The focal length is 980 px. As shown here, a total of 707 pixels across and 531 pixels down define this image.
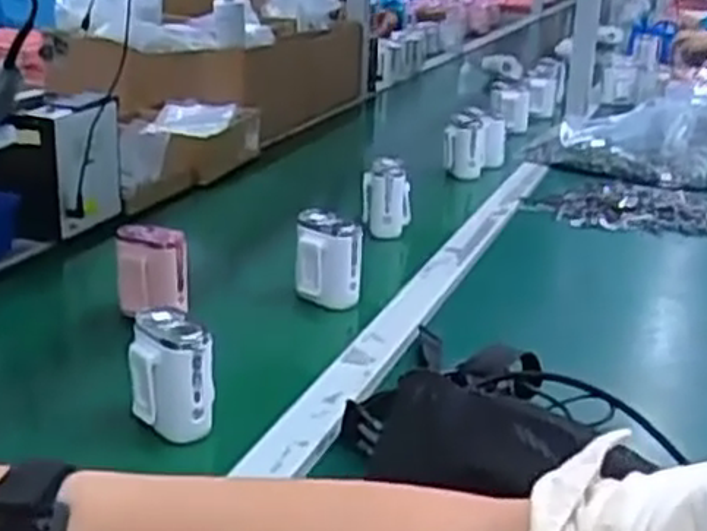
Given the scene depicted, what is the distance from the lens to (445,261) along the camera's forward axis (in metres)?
1.092

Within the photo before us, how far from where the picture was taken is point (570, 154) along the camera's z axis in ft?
4.882

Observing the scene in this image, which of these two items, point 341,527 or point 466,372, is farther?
point 466,372

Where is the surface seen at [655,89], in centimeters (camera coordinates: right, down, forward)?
(56.8, -33.3, 191.2)

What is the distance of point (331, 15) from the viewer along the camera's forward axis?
1.923 metres

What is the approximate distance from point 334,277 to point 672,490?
2.038ft

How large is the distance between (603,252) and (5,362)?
695 mm

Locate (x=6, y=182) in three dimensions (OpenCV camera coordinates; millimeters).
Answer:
(-371, -89, 1027)

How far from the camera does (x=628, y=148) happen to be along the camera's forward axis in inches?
58.76

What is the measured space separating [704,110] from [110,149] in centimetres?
85.4

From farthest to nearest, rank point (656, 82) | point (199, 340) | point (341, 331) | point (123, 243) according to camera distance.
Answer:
point (656, 82) > point (341, 331) > point (123, 243) > point (199, 340)

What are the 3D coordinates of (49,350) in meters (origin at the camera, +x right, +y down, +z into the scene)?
(-0.316, 0.088, 1.000)

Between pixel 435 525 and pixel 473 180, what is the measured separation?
3.534ft

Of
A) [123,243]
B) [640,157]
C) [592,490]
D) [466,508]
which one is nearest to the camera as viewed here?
[592,490]

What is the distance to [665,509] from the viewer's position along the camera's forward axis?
1.113ft

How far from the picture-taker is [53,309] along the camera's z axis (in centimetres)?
104.8

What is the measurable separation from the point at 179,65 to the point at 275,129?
0.919 feet

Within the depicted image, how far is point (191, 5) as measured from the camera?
185.6 centimetres

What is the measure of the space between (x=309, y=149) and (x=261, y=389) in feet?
2.161

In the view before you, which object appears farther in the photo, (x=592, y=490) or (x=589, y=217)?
(x=589, y=217)

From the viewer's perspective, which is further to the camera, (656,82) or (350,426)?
(656,82)

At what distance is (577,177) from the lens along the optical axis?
1453mm

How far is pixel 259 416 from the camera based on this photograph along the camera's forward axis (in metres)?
0.994
